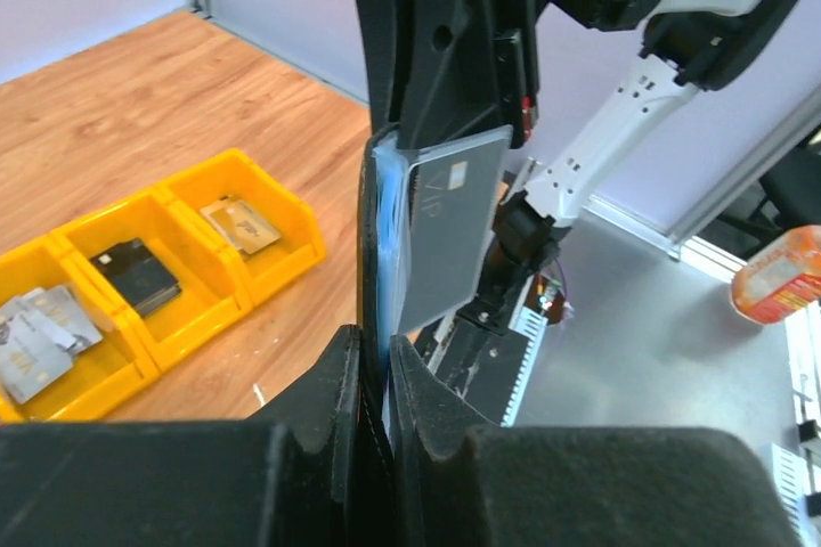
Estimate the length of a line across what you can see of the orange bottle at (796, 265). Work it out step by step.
Actual size ≈ 10.5 cm
Opposite edges: (780, 235), (816, 300)
Size in pixels = √((816 − 780)² + (300 − 235)²) = 74 px
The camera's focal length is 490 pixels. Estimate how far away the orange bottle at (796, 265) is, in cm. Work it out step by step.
Depth = focal length × actual size / size in pixels = 490 × 10.5 / 74 = 69.5 cm
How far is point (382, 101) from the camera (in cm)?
19.8
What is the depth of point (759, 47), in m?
0.438
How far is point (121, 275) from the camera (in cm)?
54.4
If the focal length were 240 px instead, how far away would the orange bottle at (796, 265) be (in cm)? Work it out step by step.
Depth = focal length × actual size / size in pixels = 240 × 10.5 / 74 = 34.1 cm
